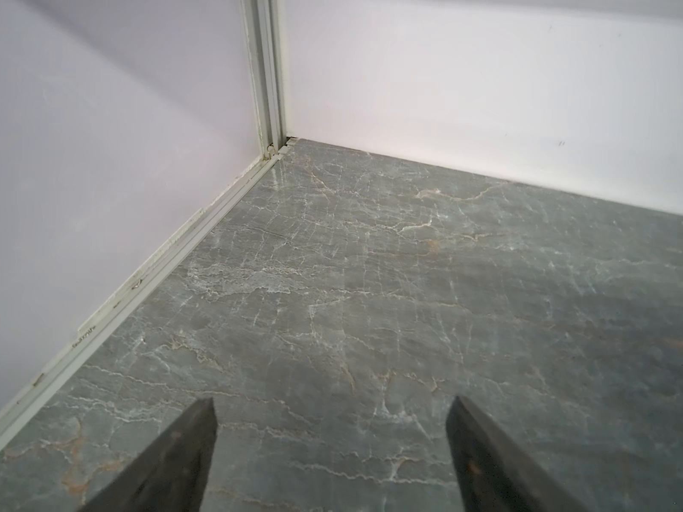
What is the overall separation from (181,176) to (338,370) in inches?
11.24

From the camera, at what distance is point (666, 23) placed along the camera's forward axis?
0.292m

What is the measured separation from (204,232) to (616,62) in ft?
1.532

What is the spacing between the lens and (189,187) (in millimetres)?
350

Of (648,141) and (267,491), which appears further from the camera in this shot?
(648,141)

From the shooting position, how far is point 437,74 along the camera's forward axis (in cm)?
36.8

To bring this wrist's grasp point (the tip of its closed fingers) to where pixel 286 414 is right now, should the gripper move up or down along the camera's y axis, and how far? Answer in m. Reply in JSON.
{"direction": "down", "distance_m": 0.046}

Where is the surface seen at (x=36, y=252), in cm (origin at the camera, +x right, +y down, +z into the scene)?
(-24.6, -0.2, 21.7)

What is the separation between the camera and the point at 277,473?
16.4 cm

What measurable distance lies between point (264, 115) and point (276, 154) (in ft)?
0.236

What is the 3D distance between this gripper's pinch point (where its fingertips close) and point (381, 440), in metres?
0.104

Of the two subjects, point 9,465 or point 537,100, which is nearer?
point 9,465

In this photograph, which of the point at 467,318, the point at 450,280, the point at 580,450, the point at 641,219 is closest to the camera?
the point at 580,450

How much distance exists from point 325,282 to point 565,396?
186mm

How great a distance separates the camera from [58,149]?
21.8cm

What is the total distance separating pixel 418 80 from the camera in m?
0.377

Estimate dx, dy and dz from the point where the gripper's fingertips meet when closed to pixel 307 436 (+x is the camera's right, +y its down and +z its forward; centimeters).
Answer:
(-1.6, 5.5, 8.2)

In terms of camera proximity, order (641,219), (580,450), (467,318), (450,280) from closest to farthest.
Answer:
(580,450) → (467,318) → (450,280) → (641,219)

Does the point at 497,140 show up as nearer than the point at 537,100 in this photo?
No

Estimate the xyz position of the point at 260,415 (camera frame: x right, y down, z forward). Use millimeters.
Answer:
(-53, 96, 183)

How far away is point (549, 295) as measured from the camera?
26.1 cm

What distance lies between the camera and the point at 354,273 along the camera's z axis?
10.51 inches

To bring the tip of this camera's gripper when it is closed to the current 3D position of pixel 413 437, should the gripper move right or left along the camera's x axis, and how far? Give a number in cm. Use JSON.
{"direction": "right", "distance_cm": 4.9}

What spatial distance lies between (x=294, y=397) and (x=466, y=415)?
0.421ft

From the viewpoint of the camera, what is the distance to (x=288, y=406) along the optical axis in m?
0.188

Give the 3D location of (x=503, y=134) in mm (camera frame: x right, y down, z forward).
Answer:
(209, -149, 385)

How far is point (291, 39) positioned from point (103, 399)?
43.5 cm
